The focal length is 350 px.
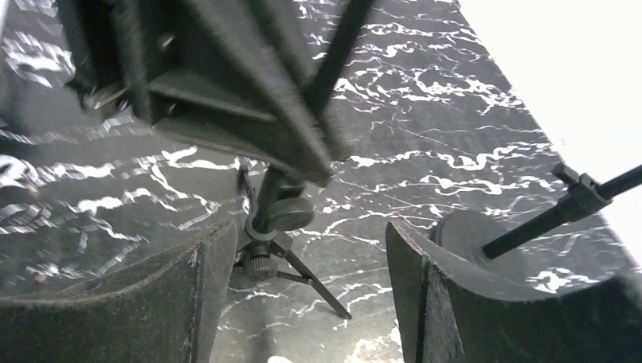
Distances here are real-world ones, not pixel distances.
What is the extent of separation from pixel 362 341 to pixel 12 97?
0.380m

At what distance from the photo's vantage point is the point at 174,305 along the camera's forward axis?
0.089 m

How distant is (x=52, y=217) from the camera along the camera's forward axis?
27.1 centimetres

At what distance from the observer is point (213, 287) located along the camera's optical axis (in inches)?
4.75

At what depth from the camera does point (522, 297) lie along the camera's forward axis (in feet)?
0.199

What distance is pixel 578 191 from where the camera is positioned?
0.258m

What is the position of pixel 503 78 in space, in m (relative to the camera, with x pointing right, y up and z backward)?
(0.327, 0.184, -0.609)

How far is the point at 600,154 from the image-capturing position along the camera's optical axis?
0.504 m

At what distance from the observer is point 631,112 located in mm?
469

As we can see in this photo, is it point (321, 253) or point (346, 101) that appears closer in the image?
point (321, 253)

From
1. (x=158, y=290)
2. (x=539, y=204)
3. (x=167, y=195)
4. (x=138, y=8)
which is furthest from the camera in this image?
(x=539, y=204)

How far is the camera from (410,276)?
0.110 metres

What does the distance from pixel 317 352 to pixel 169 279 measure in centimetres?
22.2

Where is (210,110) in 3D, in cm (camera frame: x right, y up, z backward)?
(-4.6, 3.0, -14.5)

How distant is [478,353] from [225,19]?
0.109 m

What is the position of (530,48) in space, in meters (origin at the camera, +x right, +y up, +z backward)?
(0.366, 0.233, -0.594)

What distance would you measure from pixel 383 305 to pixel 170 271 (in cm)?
26.1

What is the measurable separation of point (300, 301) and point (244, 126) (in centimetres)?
19.6

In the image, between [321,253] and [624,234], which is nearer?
[321,253]

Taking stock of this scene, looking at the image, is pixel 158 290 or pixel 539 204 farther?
pixel 539 204

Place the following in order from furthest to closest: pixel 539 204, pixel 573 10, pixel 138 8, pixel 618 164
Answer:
pixel 573 10, pixel 618 164, pixel 539 204, pixel 138 8

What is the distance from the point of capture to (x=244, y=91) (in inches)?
5.11

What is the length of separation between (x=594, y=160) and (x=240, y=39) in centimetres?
59.4
